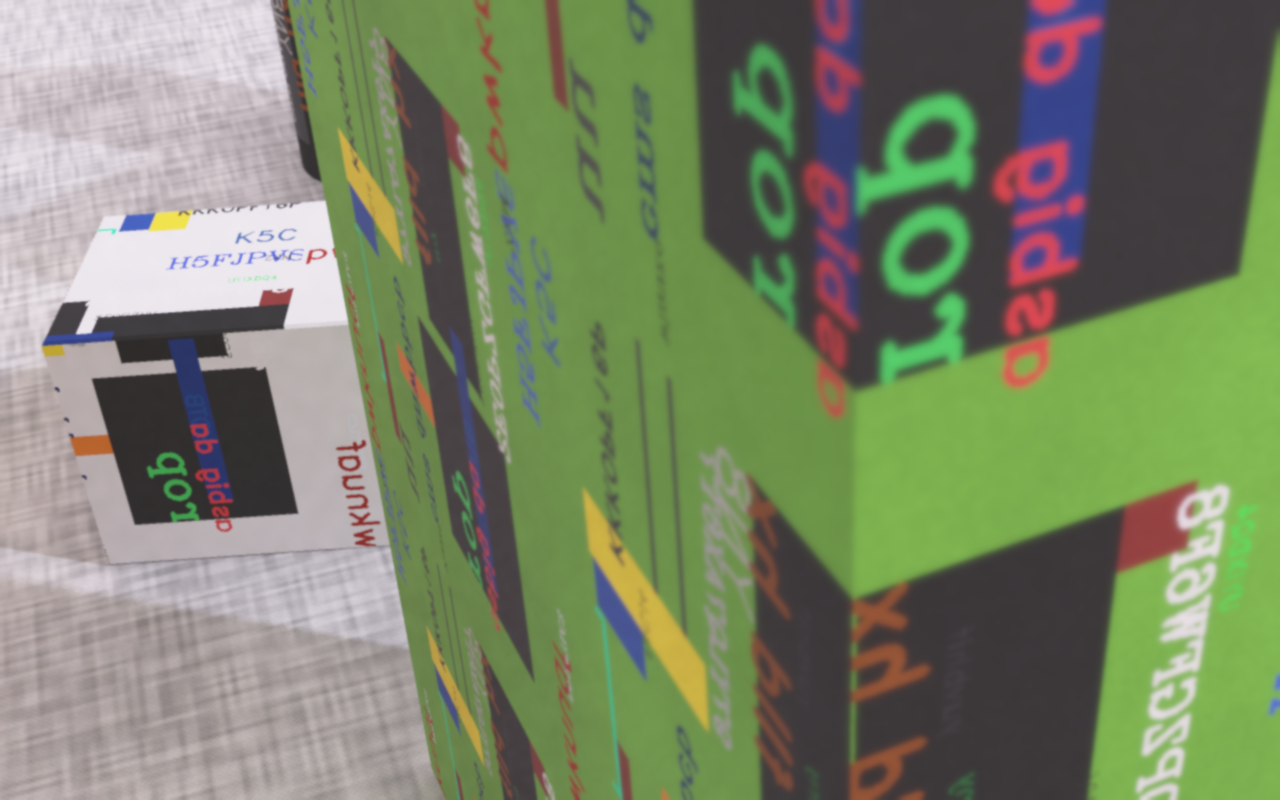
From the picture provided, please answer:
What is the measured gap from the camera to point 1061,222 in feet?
0.376

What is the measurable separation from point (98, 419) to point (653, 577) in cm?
29.5

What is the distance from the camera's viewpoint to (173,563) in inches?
18.09

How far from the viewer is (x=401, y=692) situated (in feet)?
1.354

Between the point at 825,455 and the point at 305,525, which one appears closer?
the point at 825,455

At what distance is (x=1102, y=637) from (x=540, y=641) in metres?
0.110

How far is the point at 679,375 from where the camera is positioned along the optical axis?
0.149 meters

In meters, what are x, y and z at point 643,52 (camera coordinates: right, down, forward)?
(0.000, -0.028, 0.135)

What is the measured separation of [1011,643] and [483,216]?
90 millimetres

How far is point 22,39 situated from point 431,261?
2.061 feet

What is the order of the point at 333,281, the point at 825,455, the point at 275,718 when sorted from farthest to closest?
the point at 333,281, the point at 275,718, the point at 825,455

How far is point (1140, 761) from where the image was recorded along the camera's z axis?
0.152 metres

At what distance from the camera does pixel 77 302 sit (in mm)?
435

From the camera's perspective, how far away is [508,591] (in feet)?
0.812

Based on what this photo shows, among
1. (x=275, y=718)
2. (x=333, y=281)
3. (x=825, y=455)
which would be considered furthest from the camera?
(x=333, y=281)

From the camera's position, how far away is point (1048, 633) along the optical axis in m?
0.137

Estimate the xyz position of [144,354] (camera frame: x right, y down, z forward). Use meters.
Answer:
(-0.124, -0.011, 0.422)

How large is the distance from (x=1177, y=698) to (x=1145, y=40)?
65 mm

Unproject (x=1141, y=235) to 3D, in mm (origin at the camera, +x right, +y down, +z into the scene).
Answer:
(35, -12, 118)

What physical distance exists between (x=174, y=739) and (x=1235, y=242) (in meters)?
0.335

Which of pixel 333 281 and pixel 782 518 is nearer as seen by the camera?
pixel 782 518

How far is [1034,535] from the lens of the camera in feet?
0.427
